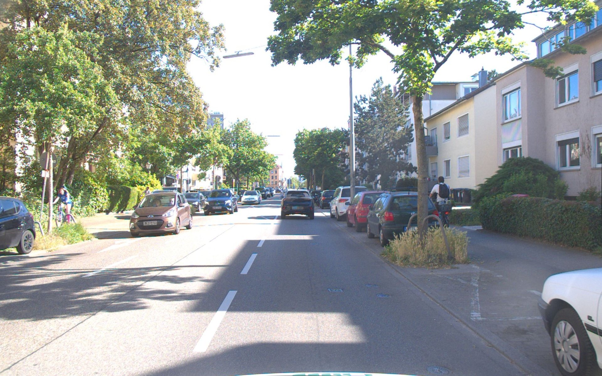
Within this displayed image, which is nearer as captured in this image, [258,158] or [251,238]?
[251,238]

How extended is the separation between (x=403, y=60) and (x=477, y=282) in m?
4.54

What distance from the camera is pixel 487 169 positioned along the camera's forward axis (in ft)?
125

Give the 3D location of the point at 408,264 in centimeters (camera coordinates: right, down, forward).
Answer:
(210, 155, 1040)

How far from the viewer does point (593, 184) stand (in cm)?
2317

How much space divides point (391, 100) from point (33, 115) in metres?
36.2

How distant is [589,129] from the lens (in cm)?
2343

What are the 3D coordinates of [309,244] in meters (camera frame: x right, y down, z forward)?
(0.11, 1.62, 14.40)

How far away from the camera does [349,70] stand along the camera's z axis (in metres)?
14.0

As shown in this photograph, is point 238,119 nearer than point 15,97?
No

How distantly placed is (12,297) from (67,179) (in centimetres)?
1970

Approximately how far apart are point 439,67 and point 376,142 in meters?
36.9

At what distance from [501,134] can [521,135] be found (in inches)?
105

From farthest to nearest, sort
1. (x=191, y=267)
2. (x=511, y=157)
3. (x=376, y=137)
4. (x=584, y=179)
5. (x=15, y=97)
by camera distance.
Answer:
1. (x=376, y=137)
2. (x=511, y=157)
3. (x=584, y=179)
4. (x=15, y=97)
5. (x=191, y=267)

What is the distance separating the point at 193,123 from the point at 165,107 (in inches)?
72.9

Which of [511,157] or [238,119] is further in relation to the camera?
[238,119]

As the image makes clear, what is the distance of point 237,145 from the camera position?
7455 cm

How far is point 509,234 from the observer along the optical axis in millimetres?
15293

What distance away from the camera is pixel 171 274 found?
30.6ft

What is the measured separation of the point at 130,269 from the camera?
32.7 ft

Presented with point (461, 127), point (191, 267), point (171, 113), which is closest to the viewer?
point (191, 267)

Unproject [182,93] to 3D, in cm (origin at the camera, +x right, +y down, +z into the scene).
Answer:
(-634, -446, 2594)

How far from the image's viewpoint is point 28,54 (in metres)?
15.2
